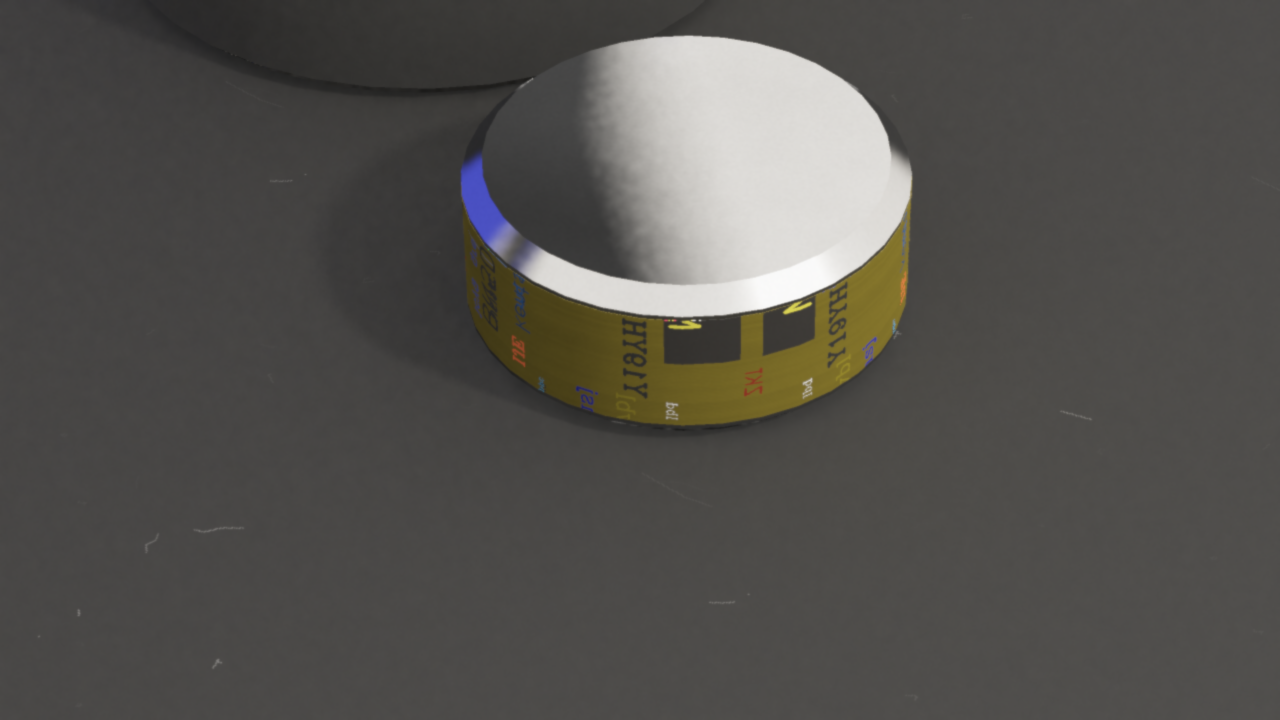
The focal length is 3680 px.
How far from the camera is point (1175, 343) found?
2.306ft

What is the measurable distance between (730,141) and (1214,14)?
14.2 centimetres

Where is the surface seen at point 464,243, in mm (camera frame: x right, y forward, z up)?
(-33, 697, 22)

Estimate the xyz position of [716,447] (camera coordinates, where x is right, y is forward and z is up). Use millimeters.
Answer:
(14, 682, -16)

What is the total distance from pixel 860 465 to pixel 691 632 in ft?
0.175

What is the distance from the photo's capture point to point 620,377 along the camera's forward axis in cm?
67.4

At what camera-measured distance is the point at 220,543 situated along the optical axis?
26.12 inches

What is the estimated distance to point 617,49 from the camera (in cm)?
71.8

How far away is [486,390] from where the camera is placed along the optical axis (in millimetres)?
695

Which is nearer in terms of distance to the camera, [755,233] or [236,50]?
[755,233]

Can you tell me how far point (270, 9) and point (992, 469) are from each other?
0.187 m

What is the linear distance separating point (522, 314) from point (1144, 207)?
0.136 meters

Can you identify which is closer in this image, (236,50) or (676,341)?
(676,341)

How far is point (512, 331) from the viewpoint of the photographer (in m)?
0.684

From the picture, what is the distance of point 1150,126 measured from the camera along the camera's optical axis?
75.5 centimetres

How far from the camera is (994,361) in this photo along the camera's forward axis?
69.9cm

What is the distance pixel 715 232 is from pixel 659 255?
12 millimetres

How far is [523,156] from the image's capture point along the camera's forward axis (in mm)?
692

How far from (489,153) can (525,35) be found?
0.070 m

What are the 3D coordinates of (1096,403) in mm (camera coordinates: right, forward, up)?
(86, 690, -8)
